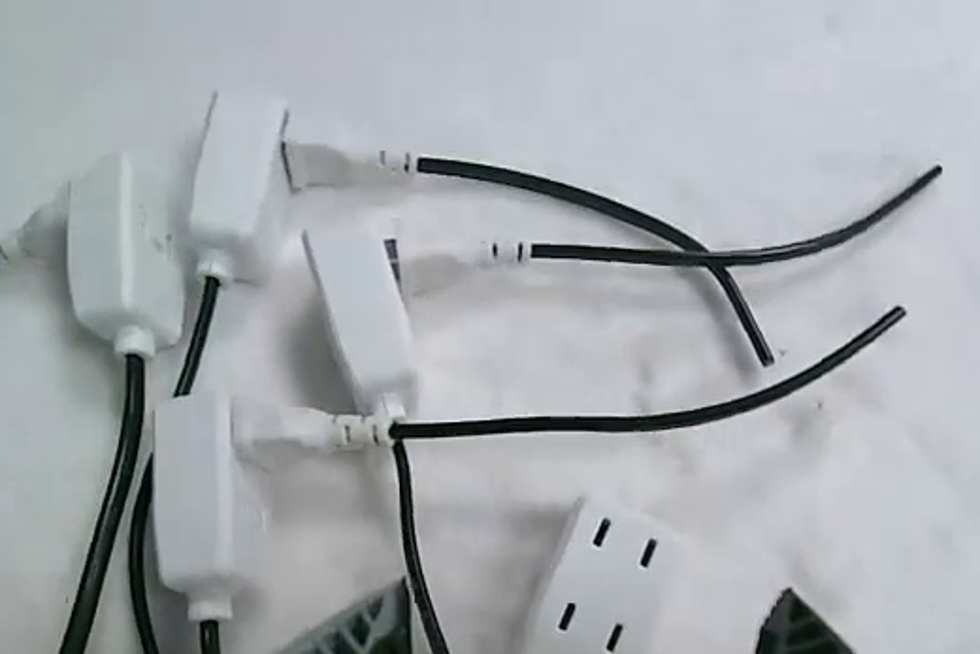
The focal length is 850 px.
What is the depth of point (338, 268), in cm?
22.0
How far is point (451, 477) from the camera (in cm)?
23.1
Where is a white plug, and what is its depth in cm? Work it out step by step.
Location: (604, 583)
Edges: (541, 586), (652, 623)
Span in pixels = √((652 - 541)² + (623 - 586)²) = 117 px
Physical span ≈ 2.7 cm
Distance = focal length × physical span / span in pixels = 850 × 2.7 / 117 = 19.6 cm
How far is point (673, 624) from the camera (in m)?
0.21
